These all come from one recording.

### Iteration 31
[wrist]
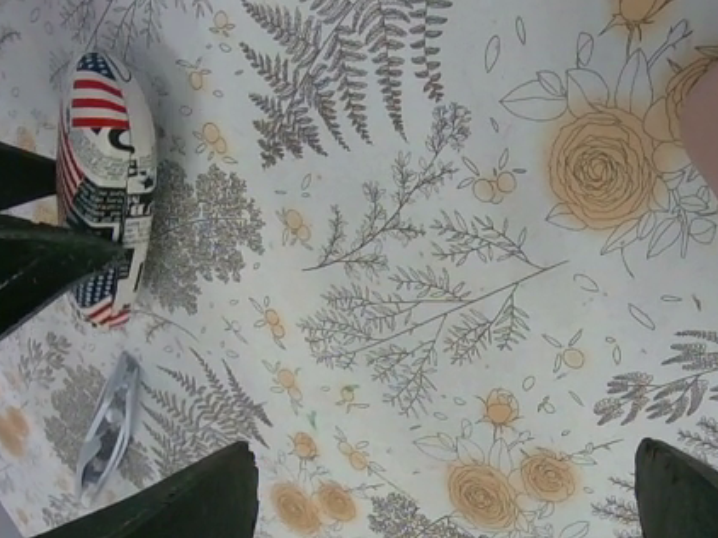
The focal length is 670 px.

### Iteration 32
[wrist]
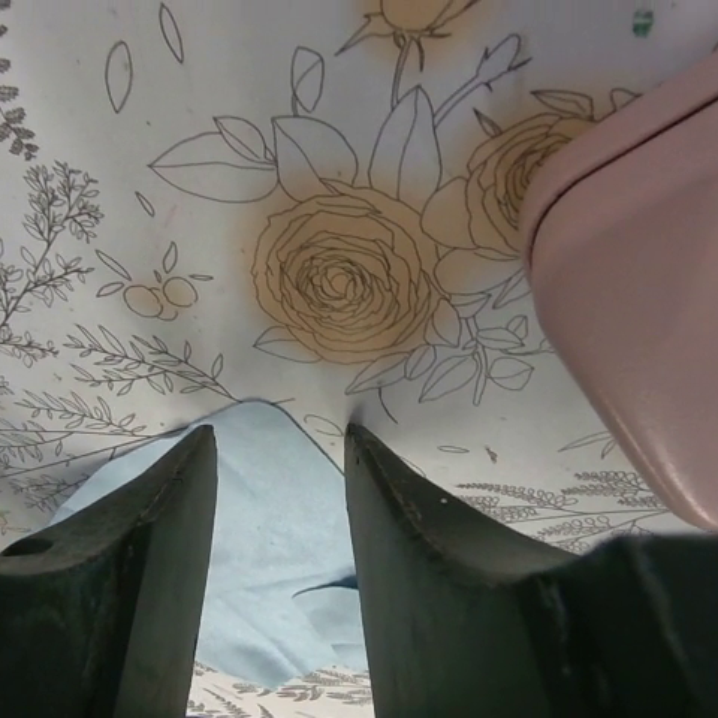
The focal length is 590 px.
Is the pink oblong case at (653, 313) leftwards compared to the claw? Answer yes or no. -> No.
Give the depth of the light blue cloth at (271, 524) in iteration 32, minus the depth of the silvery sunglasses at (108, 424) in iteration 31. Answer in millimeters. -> -262 millimeters.
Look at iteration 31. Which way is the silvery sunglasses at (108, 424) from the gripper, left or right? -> Left.
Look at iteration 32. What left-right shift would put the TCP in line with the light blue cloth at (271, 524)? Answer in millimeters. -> 2 millimeters left.
